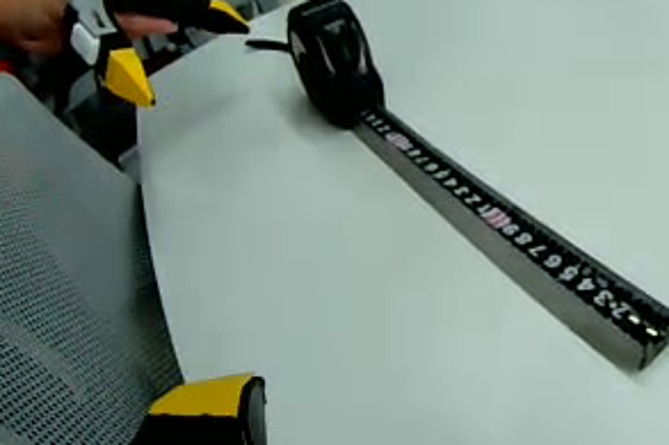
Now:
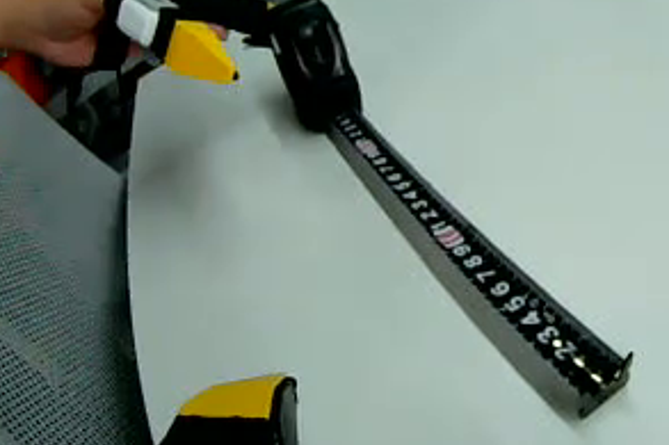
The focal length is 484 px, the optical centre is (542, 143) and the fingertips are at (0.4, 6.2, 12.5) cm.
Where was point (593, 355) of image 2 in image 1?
[646, 311]
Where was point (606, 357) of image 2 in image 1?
[658, 312]
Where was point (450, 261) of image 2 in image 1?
[502, 239]
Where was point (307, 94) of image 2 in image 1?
[328, 92]
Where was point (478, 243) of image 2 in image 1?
[525, 221]
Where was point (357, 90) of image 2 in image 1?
[380, 86]
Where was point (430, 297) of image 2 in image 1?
[476, 275]
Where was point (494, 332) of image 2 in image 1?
[549, 299]
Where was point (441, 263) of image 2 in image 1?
[491, 242]
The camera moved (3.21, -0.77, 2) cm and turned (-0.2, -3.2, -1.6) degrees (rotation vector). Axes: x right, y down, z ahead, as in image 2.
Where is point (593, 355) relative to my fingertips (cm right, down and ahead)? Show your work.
In image 1: (646, 311)
Lens distortion: noticeable, but triangulation still works here
Without the rotation = (646, 311) rotated by (0.2, 3.2, 1.6) degrees = (670, 315)
Disparity in x = 670 − 593 = 77 px
Pixels from centre = 670 − 542 = 128 px
Depth = (focal length × move right − pixels from centre × move ahead) / disparity = (484 × 3.21 − 128 × 2) / 77 = (1553.64 − 256) / 77 = 1297.64 / 77 = 16.9 cm
Right of the camera ≈ 1.9 cm
Down from the camera ≈ 7.9 cm
Offset = (right, down, depth) − fingertips = (1.9, 7.9, 16.9) − (0.4, 6.2, 12.5) = (1.5, 1.7, 4.4) cm
Between the fingers? no
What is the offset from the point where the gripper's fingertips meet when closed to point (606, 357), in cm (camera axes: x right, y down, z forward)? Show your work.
In image 1: (658, 312)
Lens distortion: noticeable, but triangulation still works here
Without the rotation = (658, 312) rotated by (0.2, 3.2, 1.6) degrees = (682, 316)
Disparity in x = 682 − 606 = 76 px
Pixels from centre = 682 − 542 = 140 px
Depth = (focal length × move right − pixels from centre × move ahead) / disparity = (484 × 3.21 − 140 × 2) / 76 = (1553.64 − 280) / 76 = 1273.64 / 76 = 16.8 cm
Right of the camera ≈ 2.4 cm
Down from the camera ≈ 8.0 cm
Offset = (right, down, depth) − fingertips = (2.4, 8.0, 16.8) − (0.4, 6.2, 12.5) = (2.0, 1.8, 4.3) cm
Between the fingers? no
